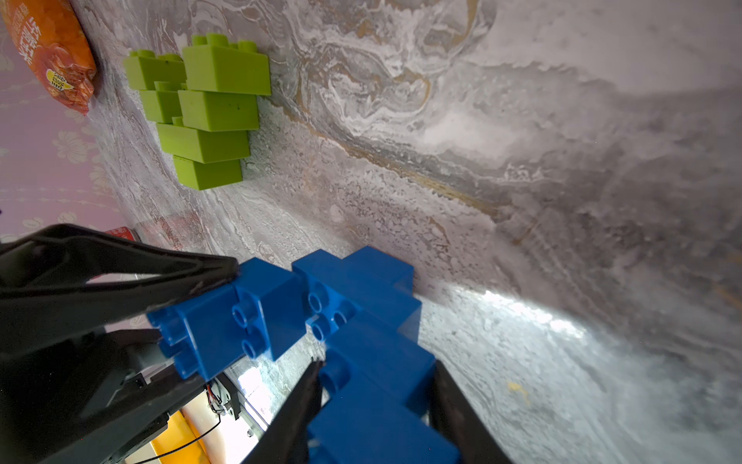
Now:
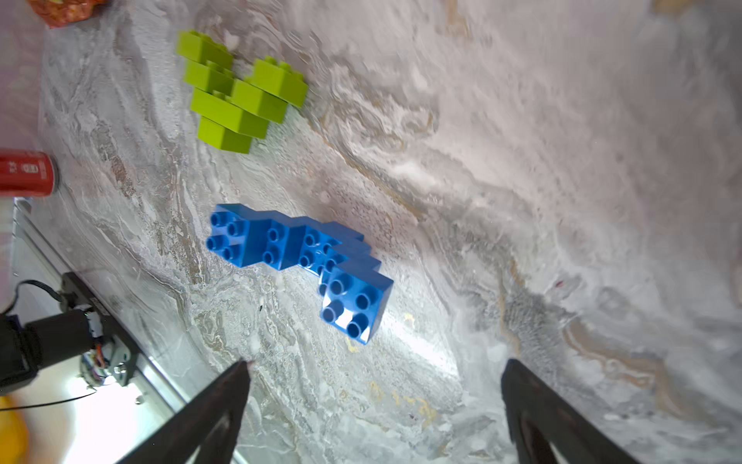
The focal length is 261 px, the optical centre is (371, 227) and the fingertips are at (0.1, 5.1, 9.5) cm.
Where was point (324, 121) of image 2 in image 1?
[302, 100]
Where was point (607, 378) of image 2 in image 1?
out of view
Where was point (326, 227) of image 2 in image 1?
[346, 265]
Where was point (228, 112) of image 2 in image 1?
[188, 139]
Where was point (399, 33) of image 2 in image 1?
out of view
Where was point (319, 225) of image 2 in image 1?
[335, 266]
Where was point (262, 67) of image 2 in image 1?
[189, 57]
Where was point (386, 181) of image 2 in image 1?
[416, 164]
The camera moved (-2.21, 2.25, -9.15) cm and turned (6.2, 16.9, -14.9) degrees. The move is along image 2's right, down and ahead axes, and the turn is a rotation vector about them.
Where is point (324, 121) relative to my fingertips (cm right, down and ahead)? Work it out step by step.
Same point in image 1: (302, 100)
Lens distortion: small
Without the rotation = (302, 100) rotated by (-6.2, -16.9, 14.9) degrees = (253, 97)
Disparity in x = 253 - 324 = -71 px
Pixels from centre = 253 - 371 = -118 px
Depth = (focal length * move right - pixels from centre * move ahead) / disparity = (261 * (-2.21) - (-118) * (-9.15)) / (-71) = (-576.81 - 1079.7) / (-71) = -1656.51 / (-71) = 23.3 cm
Right of the camera ~ -4.2 cm
Down from the camera ~ -8.8 cm
From the fingertips = (right, down, depth) - fingertips = (-4.2, -8.8, 23.3) - (0.1, 5.1, 9.5) = (-4.3, -13.9, 13.8) cm
If I closed now, would that point be between the fingertips? no
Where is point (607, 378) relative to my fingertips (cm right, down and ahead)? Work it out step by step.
Same point in image 1: out of view, so can't triangulate
Depth by eye ~ 16.6 cm
Right of the camera ~ 15.1 cm
Down from the camera ~ 9.1 cm
From the fingertips = (right, down, depth) - fingertips = (15.1, 9.1, 16.6) - (0.1, 5.1, 9.5) = (15.0, 4.0, 7.1) cm
If I closed now, would that point be between the fingertips? no
